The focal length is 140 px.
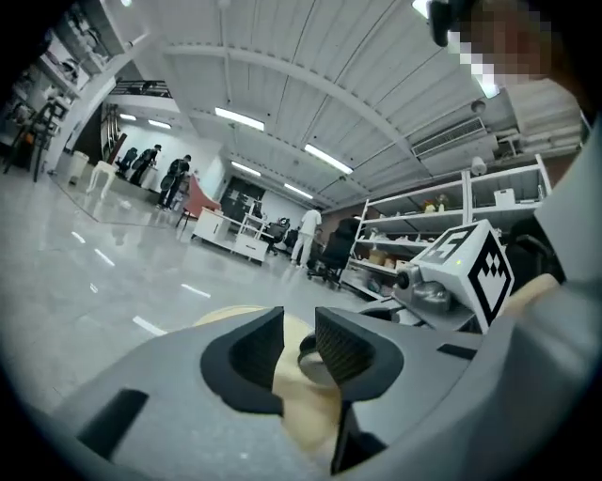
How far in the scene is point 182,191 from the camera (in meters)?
3.373

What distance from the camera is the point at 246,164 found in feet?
16.054

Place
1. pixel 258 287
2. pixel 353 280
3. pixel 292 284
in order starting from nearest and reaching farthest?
pixel 258 287 < pixel 292 284 < pixel 353 280

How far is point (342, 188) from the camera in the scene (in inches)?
185.44

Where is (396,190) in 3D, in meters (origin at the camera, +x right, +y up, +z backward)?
(2.383, 1.196, -3.078)

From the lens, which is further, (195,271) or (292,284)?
(292,284)

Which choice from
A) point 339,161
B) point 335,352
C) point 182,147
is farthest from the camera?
point 182,147

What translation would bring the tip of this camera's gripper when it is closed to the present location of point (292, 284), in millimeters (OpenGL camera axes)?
(-112, -478, -1469)

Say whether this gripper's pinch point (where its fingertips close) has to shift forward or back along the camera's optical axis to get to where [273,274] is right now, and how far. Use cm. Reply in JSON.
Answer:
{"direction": "forward", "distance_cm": 159.0}

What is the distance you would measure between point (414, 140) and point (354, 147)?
1.276m

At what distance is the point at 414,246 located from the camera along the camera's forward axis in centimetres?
168.0

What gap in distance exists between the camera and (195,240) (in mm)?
1621

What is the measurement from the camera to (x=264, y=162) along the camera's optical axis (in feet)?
15.870

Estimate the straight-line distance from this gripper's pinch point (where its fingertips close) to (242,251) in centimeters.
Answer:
178.1

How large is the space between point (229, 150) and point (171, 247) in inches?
204.35

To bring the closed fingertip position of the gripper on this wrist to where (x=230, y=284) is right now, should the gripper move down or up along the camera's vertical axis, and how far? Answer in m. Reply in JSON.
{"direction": "down", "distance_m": 0.264}

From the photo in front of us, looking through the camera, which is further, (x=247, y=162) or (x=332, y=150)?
(x=247, y=162)

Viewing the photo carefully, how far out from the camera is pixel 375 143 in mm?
2399

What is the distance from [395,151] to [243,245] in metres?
3.345

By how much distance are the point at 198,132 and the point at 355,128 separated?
189.64 inches

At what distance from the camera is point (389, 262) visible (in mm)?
2020

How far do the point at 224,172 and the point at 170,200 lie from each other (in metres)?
2.610

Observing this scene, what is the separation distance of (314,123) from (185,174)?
3.403m

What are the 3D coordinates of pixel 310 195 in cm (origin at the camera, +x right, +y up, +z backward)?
(37.7, 164.0, -539.5)

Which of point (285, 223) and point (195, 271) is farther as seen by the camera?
point (285, 223)

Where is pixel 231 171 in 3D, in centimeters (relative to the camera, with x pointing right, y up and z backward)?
(-274.6, 264.3, -502.2)

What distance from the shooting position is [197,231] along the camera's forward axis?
1548 millimetres
